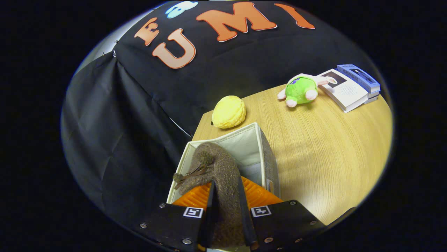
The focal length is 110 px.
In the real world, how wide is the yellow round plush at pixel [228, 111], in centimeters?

About 14.1 centimeters.

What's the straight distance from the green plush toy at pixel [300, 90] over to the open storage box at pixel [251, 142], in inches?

About 11.1 inches.

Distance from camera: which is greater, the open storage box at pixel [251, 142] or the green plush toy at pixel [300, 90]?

The green plush toy.

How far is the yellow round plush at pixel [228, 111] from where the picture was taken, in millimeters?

About 452 millimeters.

